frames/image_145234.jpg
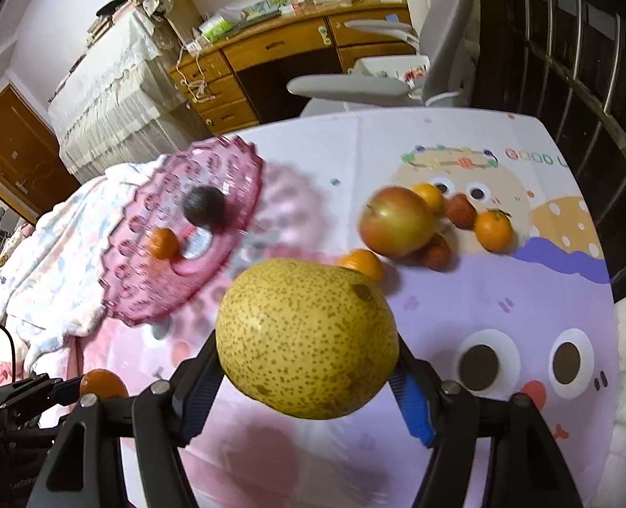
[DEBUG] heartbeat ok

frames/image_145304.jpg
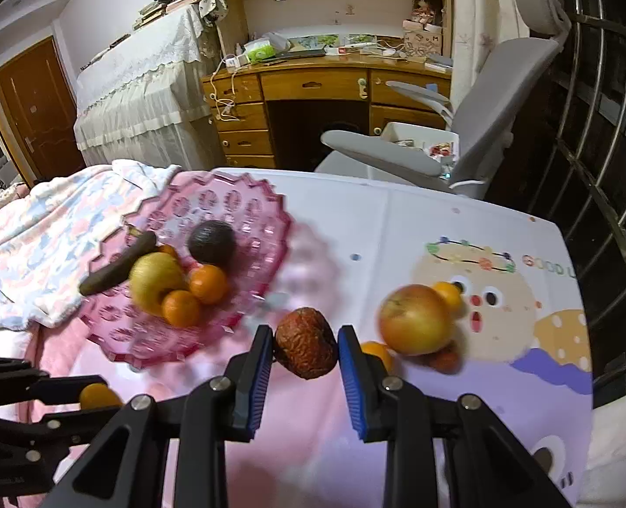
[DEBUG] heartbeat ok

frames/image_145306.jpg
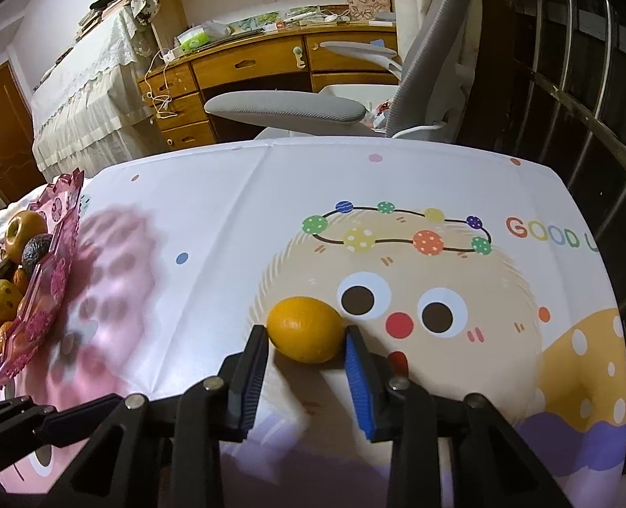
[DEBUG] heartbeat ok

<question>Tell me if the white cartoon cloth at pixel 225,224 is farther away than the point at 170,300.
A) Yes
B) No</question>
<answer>A</answer>
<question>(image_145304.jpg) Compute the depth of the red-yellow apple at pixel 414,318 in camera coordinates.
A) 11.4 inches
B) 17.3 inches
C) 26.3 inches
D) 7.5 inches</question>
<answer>D</answer>
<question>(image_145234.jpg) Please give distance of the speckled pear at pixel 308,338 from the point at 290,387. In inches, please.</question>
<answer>0.6 inches</answer>
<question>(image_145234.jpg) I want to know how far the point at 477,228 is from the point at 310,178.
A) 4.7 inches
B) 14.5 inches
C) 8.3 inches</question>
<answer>C</answer>
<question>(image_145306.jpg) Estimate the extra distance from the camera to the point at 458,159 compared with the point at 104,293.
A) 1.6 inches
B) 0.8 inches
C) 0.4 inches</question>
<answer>A</answer>
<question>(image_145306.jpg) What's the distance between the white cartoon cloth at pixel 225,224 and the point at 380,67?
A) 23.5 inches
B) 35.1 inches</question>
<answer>B</answer>
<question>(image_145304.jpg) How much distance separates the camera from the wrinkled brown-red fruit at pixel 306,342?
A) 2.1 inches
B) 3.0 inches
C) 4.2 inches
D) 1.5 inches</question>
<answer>C</answer>
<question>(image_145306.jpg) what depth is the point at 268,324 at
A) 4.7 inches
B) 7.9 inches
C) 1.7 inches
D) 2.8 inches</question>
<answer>A</answer>
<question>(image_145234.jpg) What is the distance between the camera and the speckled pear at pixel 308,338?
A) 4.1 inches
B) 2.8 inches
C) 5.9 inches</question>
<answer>B</answer>
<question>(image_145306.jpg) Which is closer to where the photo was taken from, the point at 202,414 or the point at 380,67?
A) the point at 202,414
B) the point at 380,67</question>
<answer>A</answer>
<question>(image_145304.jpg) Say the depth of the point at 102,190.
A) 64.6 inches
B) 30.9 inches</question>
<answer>B</answer>
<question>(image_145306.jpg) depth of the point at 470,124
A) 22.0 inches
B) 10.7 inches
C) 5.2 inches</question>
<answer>A</answer>
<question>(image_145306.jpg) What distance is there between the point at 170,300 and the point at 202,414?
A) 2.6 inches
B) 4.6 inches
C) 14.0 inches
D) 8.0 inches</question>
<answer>B</answer>
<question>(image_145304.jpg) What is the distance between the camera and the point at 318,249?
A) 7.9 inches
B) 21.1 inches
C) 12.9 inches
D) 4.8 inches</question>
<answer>C</answer>
